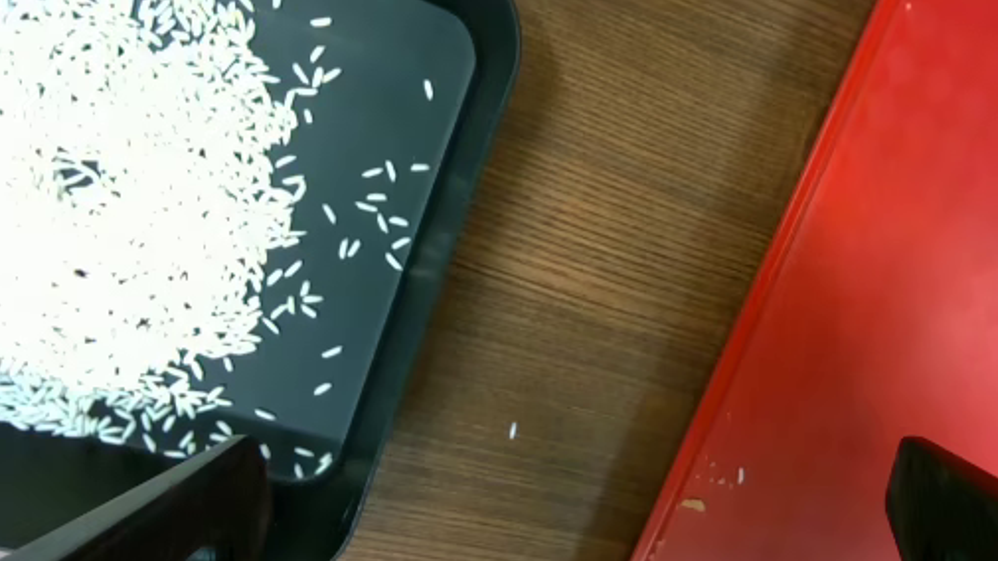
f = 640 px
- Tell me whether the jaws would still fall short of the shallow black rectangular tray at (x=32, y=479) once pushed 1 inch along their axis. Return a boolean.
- true
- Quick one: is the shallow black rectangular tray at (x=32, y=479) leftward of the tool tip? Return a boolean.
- true
